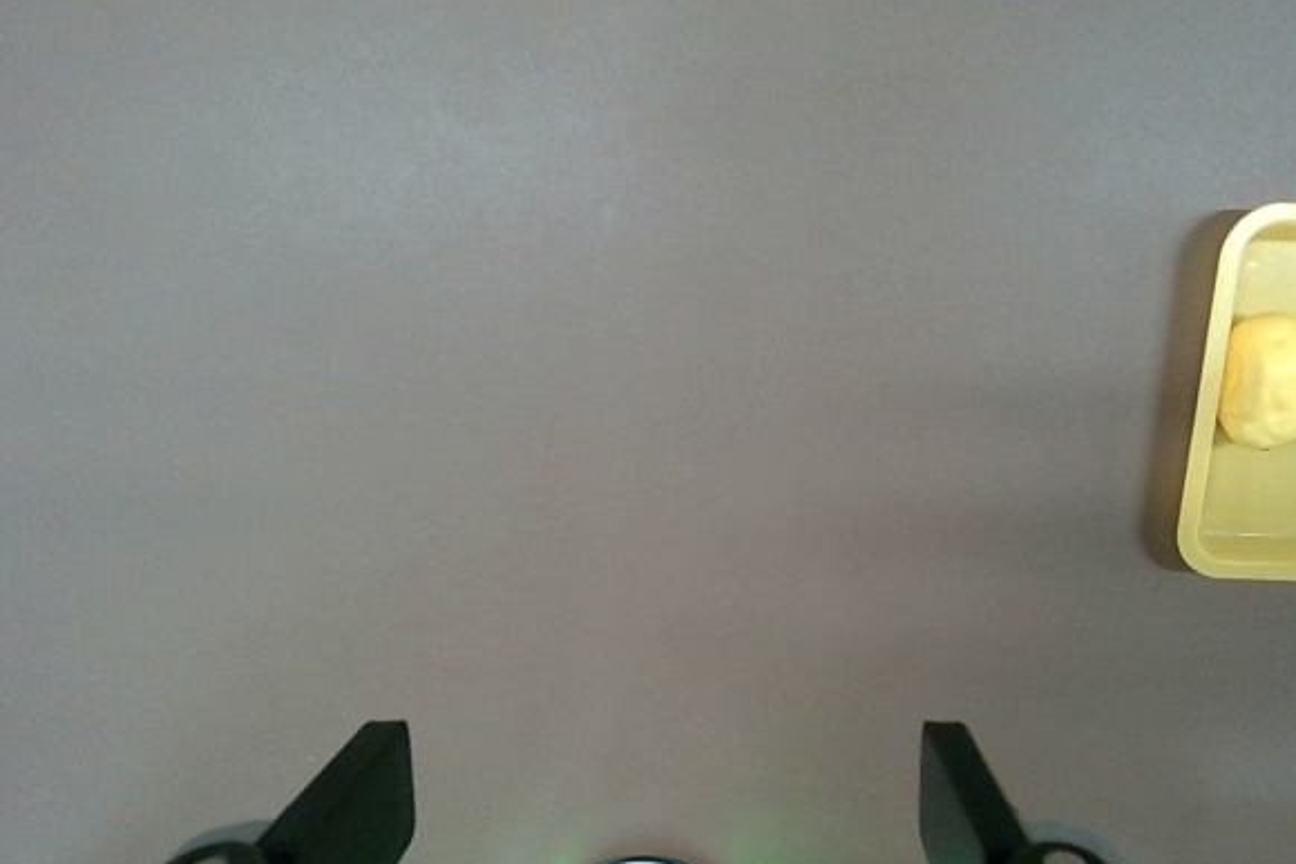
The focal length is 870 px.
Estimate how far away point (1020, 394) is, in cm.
61.4
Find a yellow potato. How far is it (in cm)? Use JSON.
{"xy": [1279, 360], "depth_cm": 55.9}
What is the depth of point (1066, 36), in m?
0.559
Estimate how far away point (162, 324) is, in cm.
63.1
